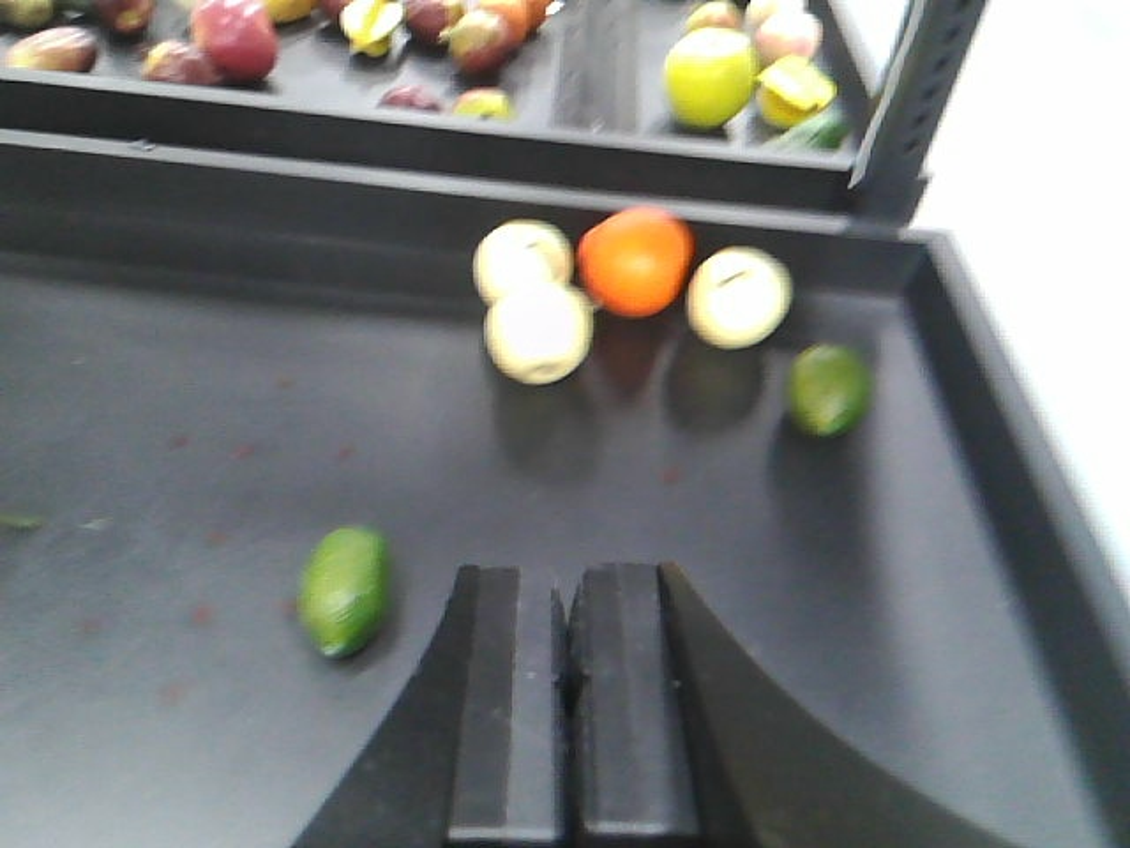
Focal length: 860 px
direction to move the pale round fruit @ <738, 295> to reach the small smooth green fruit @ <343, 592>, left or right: left
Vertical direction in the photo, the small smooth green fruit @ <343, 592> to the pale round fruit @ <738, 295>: up.
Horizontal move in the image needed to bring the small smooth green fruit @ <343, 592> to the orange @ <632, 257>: right.
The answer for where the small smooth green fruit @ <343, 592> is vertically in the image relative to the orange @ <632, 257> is down.
